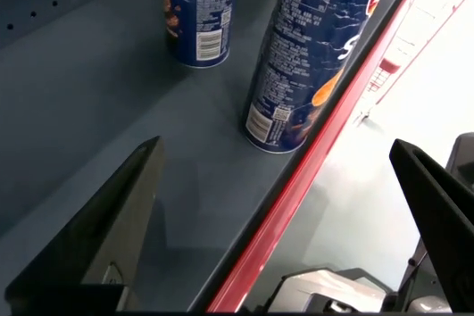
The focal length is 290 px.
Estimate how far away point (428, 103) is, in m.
1.657
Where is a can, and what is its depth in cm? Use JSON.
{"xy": [316, 21], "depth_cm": 16.3}
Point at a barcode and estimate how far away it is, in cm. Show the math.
Pixel: (209, 39)
Endpoints: (196, 45), (220, 45)
Apparent span = 220 − 196 = 24 px
Actual span ≈ 2.4 cm
Distance from the camera = focal length × actual span / apparent span = 290 × 2.4 / 24 = 29.0 cm
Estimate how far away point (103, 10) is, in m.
0.335
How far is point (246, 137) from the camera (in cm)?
27.8
